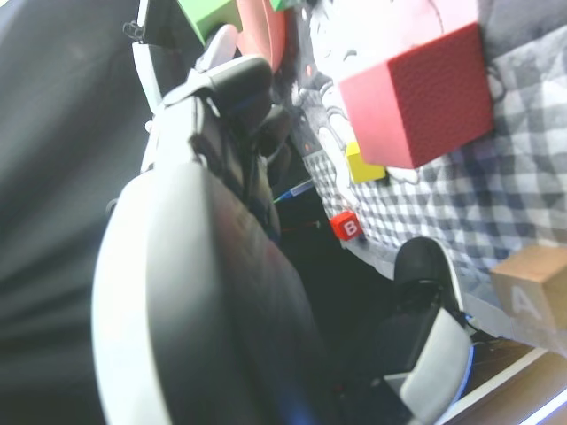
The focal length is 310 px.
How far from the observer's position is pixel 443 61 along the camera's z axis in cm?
12.8

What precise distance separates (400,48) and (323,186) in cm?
24.5

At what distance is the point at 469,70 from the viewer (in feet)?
0.434

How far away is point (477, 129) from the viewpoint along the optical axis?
14.2cm

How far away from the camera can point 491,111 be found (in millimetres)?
141

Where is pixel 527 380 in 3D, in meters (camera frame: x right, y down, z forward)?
(0.329, 0.193, 0.408)

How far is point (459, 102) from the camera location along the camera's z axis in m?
0.136

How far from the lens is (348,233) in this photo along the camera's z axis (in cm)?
37.3

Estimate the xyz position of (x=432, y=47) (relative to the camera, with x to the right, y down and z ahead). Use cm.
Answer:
(6.0, -8.2, 12.5)

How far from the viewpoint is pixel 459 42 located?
128mm

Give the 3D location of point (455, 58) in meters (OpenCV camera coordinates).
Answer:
(0.072, -0.080, 0.129)

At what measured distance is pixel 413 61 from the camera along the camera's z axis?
0.409ft

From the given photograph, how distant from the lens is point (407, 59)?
0.406 ft
